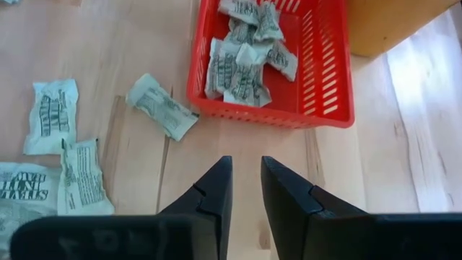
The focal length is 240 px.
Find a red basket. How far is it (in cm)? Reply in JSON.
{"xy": [312, 103], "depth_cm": 20.1}
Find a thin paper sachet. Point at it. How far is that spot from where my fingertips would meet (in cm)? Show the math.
Where the fingertips would meet: at (251, 169), depth ≈ 10.9 cm
Thin paper sachet: at (52, 116), depth ≈ 16.8 cm
Forward = object depth - fingertip depth = 16.8 - 10.9 = 5.9 cm
Right of the fingertips ≈ -13.8 cm
Down from the fingertips ≈ -2.7 cm
Total distance = √(forward² + right² + down²) = √(5.9² + (-13.8)² + (-2.7)²) = 15.2 cm
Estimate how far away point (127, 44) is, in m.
0.202
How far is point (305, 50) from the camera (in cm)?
22.4
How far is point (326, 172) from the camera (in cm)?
20.4
